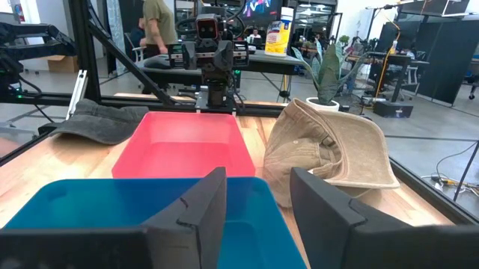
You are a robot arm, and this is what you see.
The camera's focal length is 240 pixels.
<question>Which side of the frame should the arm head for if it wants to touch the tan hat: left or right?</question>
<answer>right</answer>
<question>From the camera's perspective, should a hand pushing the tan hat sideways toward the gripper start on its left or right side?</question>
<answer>right</answer>
